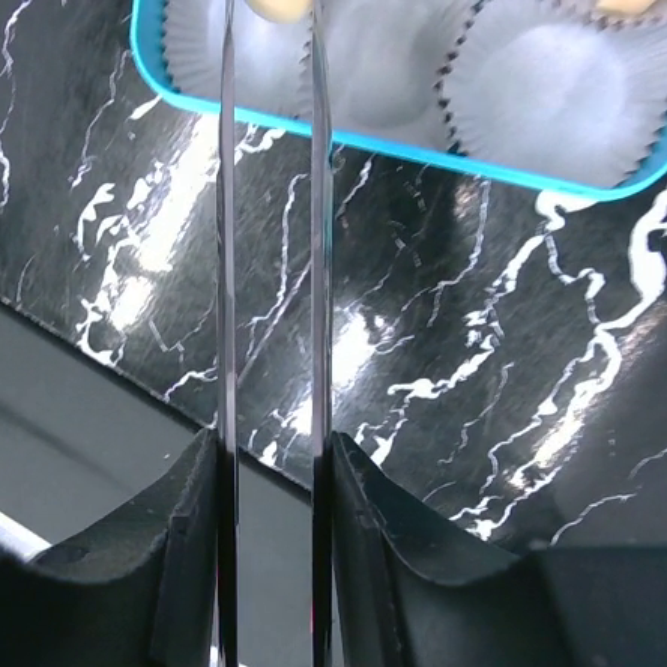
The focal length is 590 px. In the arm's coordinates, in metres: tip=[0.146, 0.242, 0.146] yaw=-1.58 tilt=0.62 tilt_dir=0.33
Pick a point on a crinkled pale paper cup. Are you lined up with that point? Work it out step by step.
Crinkled pale paper cup: at (552, 93)
Spot straight below the gripper: (346, 328)
Error right in the picture ≈ 0.076 m
Error up in the picture ≈ 0.095 m
Picture right, in the arm's axes = (cos(yaw), sin(yaw)) = (cos(-1.58), sin(-1.58)) = (-0.009, -1.000)
Picture up, in the arm's axes = (-sin(yaw), cos(yaw)) = (1.000, -0.009)
Move = error right × picture right + error up × picture up = 0.076 × (-0.009, -1.000) + 0.095 × (1.000, -0.009) = (0.094, -0.077) m
Goal = tip + move = (0.146, 0.242) + (0.094, -0.077) = (0.240, 0.165) m
Distance to move = √(0.094² + (-0.077)²) = 0.122 m
Lined up (within 0.02 m)? 0.122 ≥ 0.02, so no
